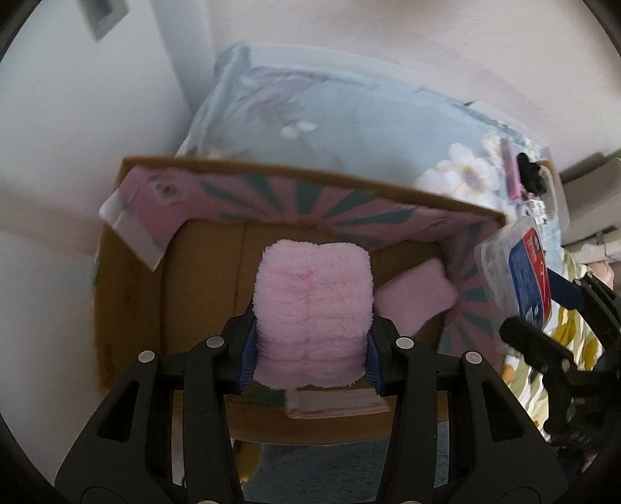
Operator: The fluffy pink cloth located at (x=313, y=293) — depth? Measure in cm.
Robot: Approximately 9.7 cm.
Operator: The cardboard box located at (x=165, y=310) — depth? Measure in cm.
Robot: Approximately 20.7 cm.
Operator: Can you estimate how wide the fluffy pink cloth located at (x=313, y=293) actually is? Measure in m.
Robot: Approximately 0.049 m.
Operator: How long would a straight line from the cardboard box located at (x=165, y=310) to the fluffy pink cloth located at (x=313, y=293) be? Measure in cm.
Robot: Approximately 19.0 cm.
